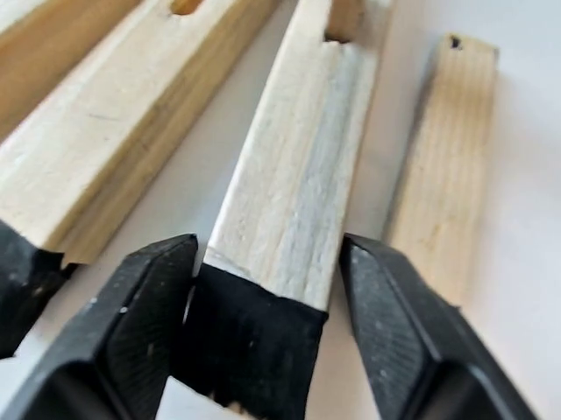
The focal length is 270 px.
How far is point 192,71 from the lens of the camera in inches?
4.13

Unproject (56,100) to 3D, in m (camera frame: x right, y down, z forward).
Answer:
(-0.080, -0.045, 0.096)

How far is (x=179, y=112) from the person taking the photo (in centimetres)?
10.6

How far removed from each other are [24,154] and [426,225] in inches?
5.43

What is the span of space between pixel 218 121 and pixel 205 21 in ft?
0.126

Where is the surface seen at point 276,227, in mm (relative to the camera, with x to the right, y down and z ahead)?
(0, 1, 86)

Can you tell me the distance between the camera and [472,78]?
0.115m

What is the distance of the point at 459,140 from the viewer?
106 mm

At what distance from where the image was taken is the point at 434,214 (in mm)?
96

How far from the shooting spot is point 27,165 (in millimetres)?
84

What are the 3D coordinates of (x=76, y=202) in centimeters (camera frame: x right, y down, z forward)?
(-6.0, -0.7, 8.1)

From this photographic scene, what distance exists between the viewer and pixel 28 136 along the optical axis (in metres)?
0.090

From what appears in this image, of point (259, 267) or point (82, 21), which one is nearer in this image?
point (259, 267)

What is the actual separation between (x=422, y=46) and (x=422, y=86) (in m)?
0.024

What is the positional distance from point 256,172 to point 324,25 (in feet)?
0.233

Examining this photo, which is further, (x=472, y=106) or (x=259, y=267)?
(x=472, y=106)

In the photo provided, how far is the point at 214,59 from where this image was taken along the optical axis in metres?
0.113

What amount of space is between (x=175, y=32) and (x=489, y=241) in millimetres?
148

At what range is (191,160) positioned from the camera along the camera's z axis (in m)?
0.110

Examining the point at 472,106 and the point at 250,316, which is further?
the point at 472,106

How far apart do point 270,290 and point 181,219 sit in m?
0.047
